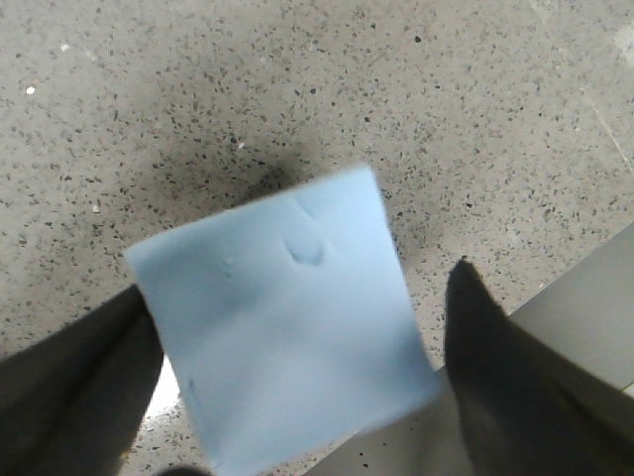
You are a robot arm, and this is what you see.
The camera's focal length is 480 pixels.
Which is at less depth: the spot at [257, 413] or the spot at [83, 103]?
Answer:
the spot at [257, 413]
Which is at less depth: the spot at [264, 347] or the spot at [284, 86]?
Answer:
the spot at [264, 347]
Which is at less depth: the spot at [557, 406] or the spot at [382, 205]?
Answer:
the spot at [557, 406]
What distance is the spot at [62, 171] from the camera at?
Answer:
218 mm
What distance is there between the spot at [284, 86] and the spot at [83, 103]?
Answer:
91 mm
